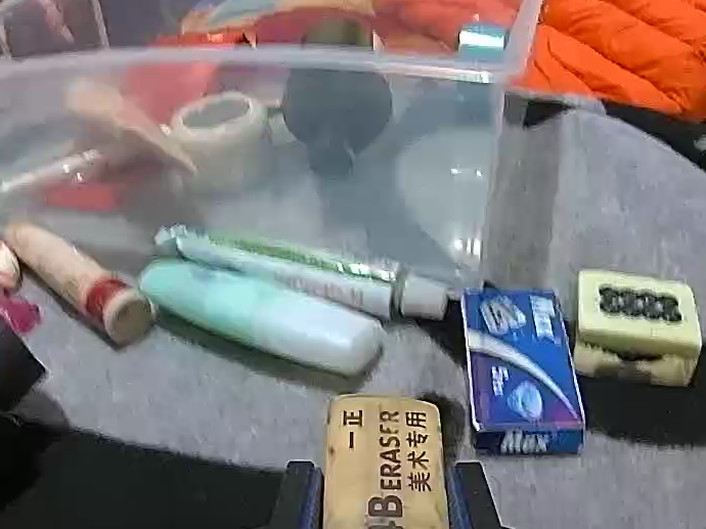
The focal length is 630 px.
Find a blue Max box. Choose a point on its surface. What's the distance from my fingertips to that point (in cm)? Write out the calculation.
Where the fingertips would meet: at (379, 502), depth ≈ 12.9 cm
Blue Max box: at (522, 381), depth ≈ 15.1 cm
Ahead = object depth - fingertip depth = 15.1 - 12.9 = 2.2 cm
Right of the fingertips ≈ 3.5 cm
Down from the fingertips ≈ -2.4 cm
Total distance = √(ahead² + right² + down²) = √(2.2² + 3.5² + (-2.4)²) = 4.8 cm
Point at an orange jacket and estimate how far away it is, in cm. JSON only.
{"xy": [670, 6], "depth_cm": 40.5}
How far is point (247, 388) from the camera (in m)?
0.160
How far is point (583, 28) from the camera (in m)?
0.439
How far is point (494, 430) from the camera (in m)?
0.142
